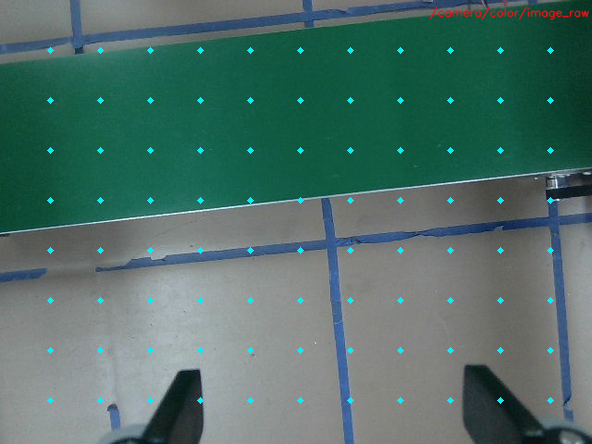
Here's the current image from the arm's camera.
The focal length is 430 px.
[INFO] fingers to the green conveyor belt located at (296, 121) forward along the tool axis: 24cm
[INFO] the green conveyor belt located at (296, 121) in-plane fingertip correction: 1cm left and 12cm up
